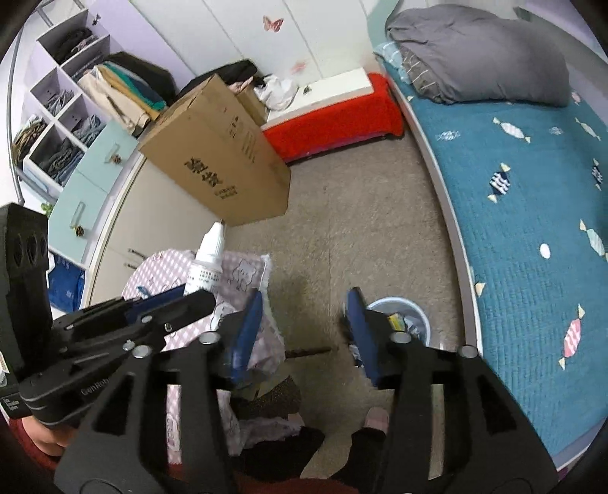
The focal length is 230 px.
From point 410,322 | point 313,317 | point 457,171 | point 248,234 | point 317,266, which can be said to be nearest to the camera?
point 457,171

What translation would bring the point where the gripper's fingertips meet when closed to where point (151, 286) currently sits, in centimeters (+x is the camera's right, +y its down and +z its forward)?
(-40.0, 9.8, 37.1)

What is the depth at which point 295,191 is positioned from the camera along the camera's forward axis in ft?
4.71

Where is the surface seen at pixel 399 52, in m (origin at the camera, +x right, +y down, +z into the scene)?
(0.458, -0.885, 0.815)

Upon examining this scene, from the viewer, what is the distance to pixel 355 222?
1.16 meters

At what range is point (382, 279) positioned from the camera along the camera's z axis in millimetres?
969

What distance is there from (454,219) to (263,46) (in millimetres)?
1382

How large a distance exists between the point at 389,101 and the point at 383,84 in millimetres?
155

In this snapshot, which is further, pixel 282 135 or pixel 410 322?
pixel 282 135

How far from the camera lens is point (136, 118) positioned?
0.91 meters

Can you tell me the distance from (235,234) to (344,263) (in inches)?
30.23

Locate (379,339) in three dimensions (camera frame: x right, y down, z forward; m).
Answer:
(0.028, 0.040, 0.079)

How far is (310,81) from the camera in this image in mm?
1298

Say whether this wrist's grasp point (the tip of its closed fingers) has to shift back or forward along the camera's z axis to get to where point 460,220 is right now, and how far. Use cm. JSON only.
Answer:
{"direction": "forward", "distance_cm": 40.7}

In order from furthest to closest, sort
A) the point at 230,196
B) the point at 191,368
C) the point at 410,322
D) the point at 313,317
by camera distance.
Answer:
the point at 230,196 → the point at 313,317 → the point at 410,322 → the point at 191,368

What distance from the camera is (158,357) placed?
0.07 metres

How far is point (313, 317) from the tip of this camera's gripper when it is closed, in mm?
957

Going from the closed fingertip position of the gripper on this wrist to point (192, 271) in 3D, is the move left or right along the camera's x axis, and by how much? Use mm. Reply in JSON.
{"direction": "left", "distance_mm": 79}

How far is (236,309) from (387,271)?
746 millimetres

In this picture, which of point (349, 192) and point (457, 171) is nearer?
point (457, 171)

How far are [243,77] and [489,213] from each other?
4.354 ft

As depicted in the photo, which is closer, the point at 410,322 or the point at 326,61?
the point at 410,322

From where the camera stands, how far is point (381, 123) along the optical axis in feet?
3.85

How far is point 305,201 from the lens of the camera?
1366 mm

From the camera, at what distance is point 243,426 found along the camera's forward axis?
0.46 metres

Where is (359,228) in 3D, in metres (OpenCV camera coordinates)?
(0.263, -0.030, 1.138)

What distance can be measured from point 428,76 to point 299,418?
148.4 centimetres
